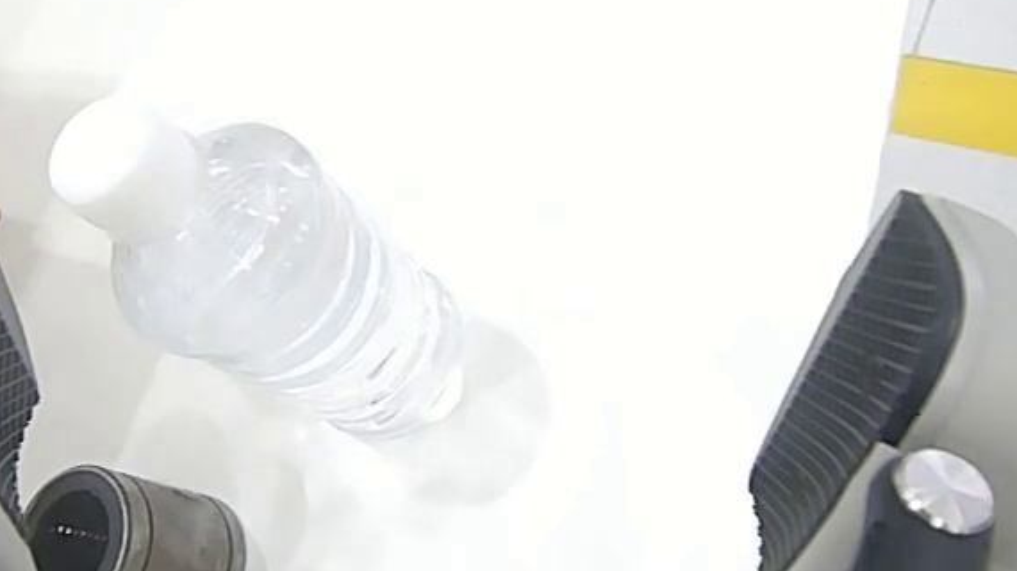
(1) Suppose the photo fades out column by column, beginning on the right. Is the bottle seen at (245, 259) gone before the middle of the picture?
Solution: no
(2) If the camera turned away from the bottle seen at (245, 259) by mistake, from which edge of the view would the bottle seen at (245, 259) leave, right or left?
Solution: left
